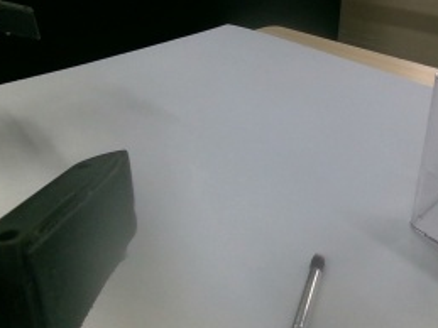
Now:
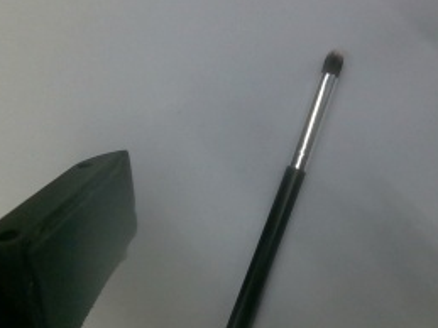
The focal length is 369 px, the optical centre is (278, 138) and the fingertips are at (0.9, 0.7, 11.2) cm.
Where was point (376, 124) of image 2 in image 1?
[356, 305]
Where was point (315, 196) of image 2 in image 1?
out of view
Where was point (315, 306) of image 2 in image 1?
out of view
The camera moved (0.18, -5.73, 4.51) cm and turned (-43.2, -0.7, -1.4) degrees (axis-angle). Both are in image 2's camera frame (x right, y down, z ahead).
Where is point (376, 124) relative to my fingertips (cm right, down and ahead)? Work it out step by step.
In image 1: (356, 305)
Lens distortion: small
Without the rotation = (356, 305) rotated by (43.2, 0.7, 1.4) degrees = (357, 14)
Parallax in y = 14 − 124 = -110 px
Pixels from centre = 14 − 138 = -124 px
Depth = (focal length × move down − pixels from centre × move ahead) ÷ parallax = (369 × (-5.73) − (-124) × 4.51) ÷ (-110) = (-2114.37 − (-559.24)) ÷ (-110) = -1555.13 ÷ (-110) = 14.1 cm
Right of the camera = (x − centre x) × depth ÷ focal length = (376 − 278) × 14.1 ÷ 369 = 3.7 cm
Down from the camera = (y − centre y) × depth ÷ focal length = (124 − 138) × 14.1 ÷ 369 = -0.5 cm
From the fingertips = (right, down, depth) − fingertips = (3.7, -0.5, 14.1) − (0.9, 0.7, 11.2) = (2.8, -1.2, 2.9) cm
Between the fingers? no
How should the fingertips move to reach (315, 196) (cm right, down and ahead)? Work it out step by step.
In image 1: out of view, so can't triangulate
Depth ≈ 13.8 cm
Right of the camera = (x − centre x) × depth ÷ focal length = (315 − 278) × 13.8 ÷ 369 = 1.4 cm
Down from the camera = (y − centre y) × depth ÷ focal length = (196 − 138) × 13.8 ÷ 369 = 2.2 cm
From the fingertips = (right, down, depth) − fingertips = (1.4, 2.2, 13.8) − (0.9, 0.7, 11.2) = (0.5, 1.5, 2.6) cm
Between the fingers? no
